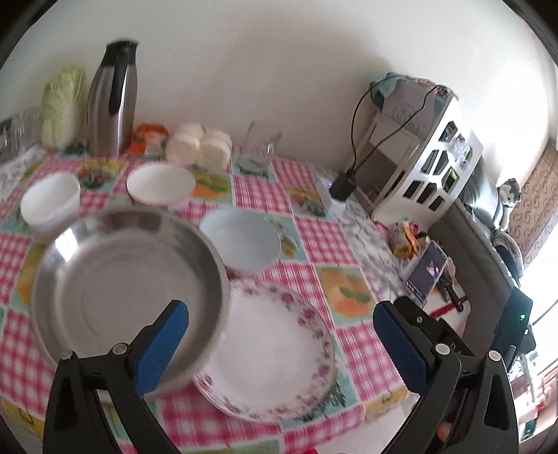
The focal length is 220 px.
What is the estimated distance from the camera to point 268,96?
56.5 cm

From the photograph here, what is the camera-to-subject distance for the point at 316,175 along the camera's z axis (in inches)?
25.97

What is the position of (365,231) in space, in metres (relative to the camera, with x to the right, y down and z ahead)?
(0.225, 0.009, 0.540)

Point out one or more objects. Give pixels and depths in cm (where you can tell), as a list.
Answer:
- floral plate (277, 351): 23.7 cm
- small white bowl (50, 201)
- pale blue bowl (243, 239): 32.1 cm
- cabbage (62, 101)
- red-rimmed white bowl (161, 181): 31.8 cm
- steel plate (116, 283): 19.3 cm

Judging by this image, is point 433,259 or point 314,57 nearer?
point 433,259

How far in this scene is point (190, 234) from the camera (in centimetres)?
24.8

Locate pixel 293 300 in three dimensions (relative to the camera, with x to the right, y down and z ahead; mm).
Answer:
(20, 98, 281)

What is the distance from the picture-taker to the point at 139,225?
24.2 centimetres

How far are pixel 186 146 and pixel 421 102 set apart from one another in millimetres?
632

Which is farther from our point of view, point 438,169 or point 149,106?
point 438,169

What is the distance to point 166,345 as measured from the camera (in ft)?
0.24

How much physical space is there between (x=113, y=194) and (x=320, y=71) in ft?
2.08

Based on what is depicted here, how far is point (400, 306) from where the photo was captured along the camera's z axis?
17.1cm

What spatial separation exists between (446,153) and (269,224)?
62.1cm

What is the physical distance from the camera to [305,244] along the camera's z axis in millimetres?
411

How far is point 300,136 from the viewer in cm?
68.5

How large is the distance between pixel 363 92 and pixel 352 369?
0.78 meters

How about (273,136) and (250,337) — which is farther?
(273,136)
